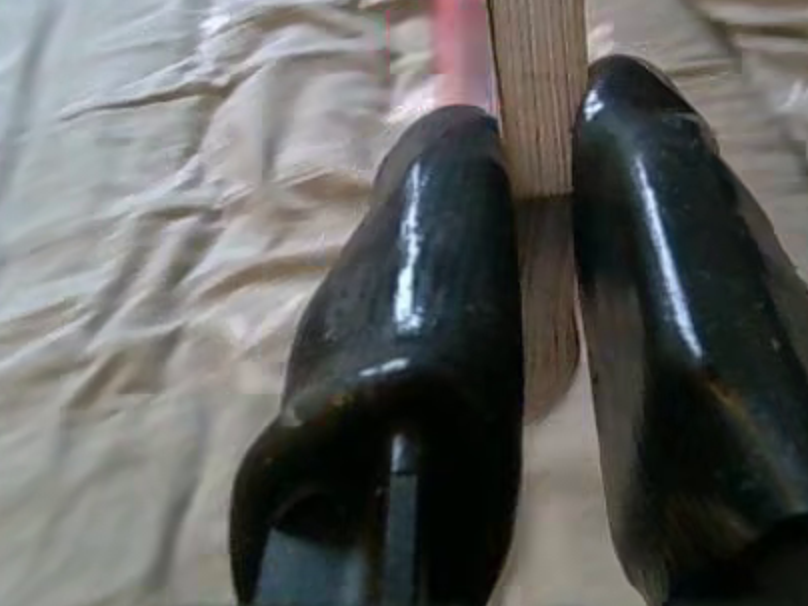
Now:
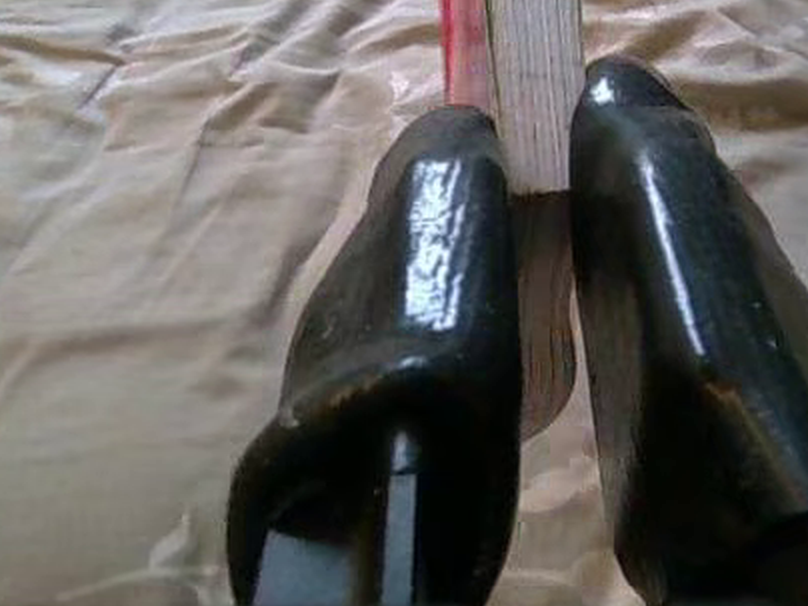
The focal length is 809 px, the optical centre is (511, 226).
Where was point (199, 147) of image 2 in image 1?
[64, 425]
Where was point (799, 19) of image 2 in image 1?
hidden
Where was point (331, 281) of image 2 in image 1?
on the gripper
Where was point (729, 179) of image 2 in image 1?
on the gripper
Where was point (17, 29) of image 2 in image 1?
out of view
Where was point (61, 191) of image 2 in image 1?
out of view
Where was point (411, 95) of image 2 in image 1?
[251, 335]
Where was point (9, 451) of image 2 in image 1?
out of view
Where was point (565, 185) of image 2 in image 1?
moved
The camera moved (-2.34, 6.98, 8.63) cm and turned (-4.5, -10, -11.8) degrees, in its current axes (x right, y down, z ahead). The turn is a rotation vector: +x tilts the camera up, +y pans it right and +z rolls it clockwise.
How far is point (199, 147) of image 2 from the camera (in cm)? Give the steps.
In image 1: (64, 425)
Lens distortion: small
With the camera's turn undone = (64, 425) rotated by (4.5, 10, 11.8) degrees = (215, 273)
Disparity in y = 273 - 147 = 126 px
Pixels from centre = 273 - 226 = 47 px
Depth = (focal length · move down - pixels from centre · move ahead) / disparity = (809 · 6.98 - 47 · 8.63) / 126 = (5646.82 - 405.61) / 126 = 5241.21 / 126 = 41.6 cm
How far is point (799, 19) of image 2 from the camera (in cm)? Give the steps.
In image 1: hidden, so can't triangulate
Estimated depth ≈ 43.0 cm
